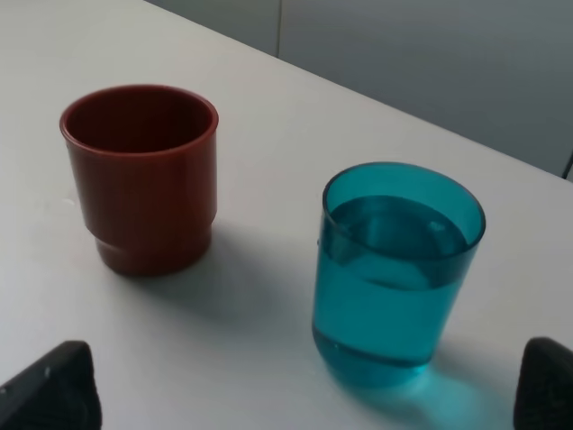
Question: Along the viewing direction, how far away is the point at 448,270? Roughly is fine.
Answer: 9 in.

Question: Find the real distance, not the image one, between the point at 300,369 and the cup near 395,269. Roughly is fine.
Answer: 4 in.

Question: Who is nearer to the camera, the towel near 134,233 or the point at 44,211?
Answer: I'd need a view that shows the towel, and this one doesn't.

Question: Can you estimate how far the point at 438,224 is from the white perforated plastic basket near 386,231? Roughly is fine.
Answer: I don't see any white perforated plastic basket in this image.

